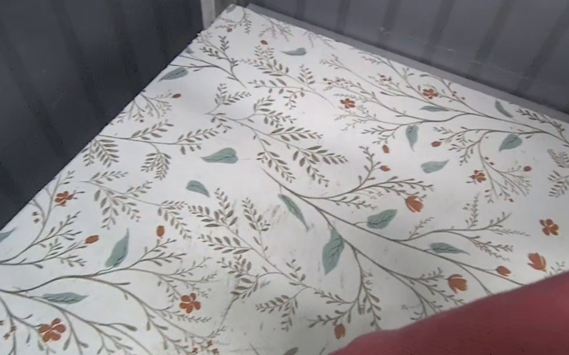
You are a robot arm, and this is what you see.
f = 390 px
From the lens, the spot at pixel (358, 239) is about 310 millimetres away.
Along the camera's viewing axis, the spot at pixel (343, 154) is 368 millimetres out.
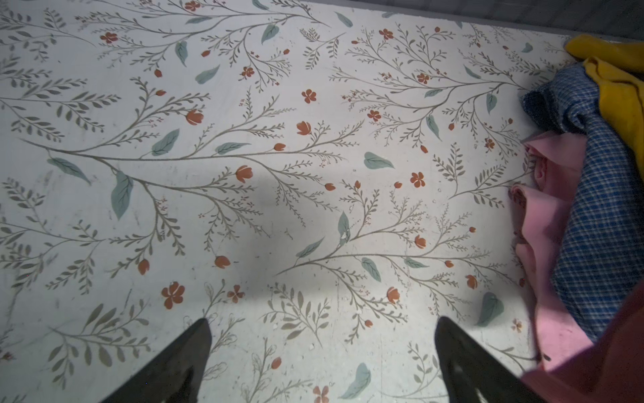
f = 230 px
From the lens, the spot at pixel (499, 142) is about 264 millimetres away.
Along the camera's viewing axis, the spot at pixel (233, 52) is 250 millimetres out.
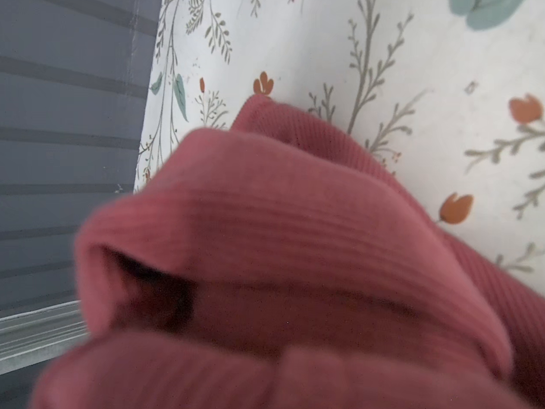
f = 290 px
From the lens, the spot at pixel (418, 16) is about 84 millimetres away.
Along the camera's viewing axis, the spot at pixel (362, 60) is 100 millimetres out.
